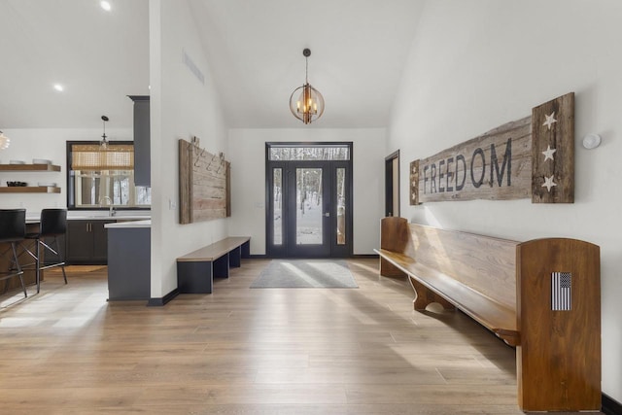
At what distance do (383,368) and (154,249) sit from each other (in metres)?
2.77

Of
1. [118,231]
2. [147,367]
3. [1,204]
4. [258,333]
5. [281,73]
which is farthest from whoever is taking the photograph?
[1,204]

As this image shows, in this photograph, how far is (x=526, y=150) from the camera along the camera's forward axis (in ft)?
7.17

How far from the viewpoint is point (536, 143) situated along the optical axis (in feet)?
6.65

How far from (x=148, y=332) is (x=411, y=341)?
2.35m

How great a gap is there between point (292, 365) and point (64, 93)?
6500 millimetres

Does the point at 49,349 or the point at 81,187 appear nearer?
the point at 49,349

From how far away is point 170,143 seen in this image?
370cm

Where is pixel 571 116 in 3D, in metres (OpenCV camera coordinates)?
(1.53, -0.54, 1.77)

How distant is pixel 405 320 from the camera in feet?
9.93

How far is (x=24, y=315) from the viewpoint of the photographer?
321cm

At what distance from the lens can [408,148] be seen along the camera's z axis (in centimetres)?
488

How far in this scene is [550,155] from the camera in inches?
75.4

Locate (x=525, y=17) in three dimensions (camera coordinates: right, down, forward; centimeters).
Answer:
(157, -140, 222)

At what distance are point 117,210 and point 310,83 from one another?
15.8ft

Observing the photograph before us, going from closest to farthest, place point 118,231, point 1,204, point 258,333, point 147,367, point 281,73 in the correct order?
point 147,367, point 258,333, point 118,231, point 281,73, point 1,204

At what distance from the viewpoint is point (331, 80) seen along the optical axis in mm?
5344

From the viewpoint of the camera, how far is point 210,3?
13.9 ft

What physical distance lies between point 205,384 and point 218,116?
4773 millimetres

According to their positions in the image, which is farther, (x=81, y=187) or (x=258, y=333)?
(x=81, y=187)

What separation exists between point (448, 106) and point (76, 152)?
282 inches

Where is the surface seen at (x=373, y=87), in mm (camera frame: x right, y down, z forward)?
(1142, -2177, 5500)

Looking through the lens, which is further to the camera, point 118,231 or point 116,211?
point 116,211
